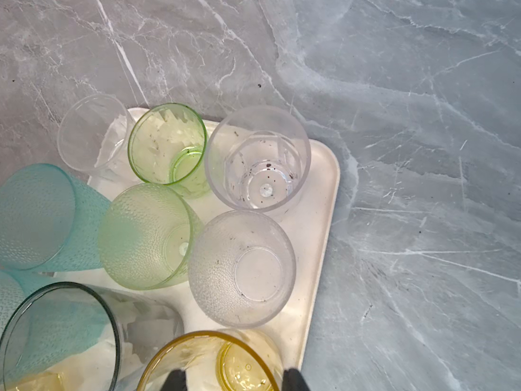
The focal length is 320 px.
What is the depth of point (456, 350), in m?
0.272
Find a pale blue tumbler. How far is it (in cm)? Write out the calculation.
Position in the image: (47, 211)
Endpoints: (39, 270), (54, 165)
Size in pixels = sqrt((54 - 39)^2 + (270 - 165)^2) = 106 px
Actual size: about 7.6 cm
Distance from the camera = focal length * actual size / size in pixels = 320 * 7.6 / 106 = 22.9 cm
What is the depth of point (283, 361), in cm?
29.2
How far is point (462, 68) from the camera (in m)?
0.330
